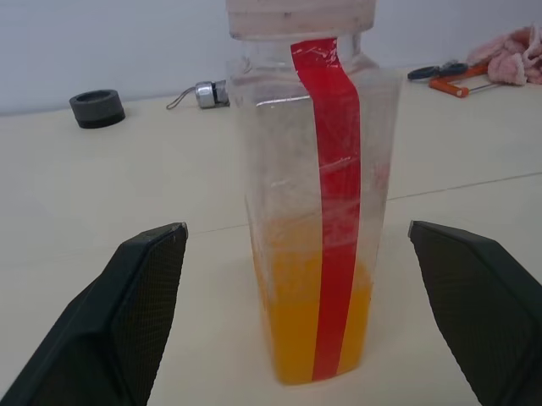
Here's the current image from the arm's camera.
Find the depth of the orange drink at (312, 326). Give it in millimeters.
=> approx. 128 millimeters
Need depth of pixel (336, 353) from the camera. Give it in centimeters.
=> approx. 14.0 centimeters
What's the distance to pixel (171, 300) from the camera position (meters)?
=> approx. 0.088 meters
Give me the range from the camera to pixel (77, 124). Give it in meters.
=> approx. 0.484 meters
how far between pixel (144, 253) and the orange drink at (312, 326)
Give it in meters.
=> approx. 0.078 meters
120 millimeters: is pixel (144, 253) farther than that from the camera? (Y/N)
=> N
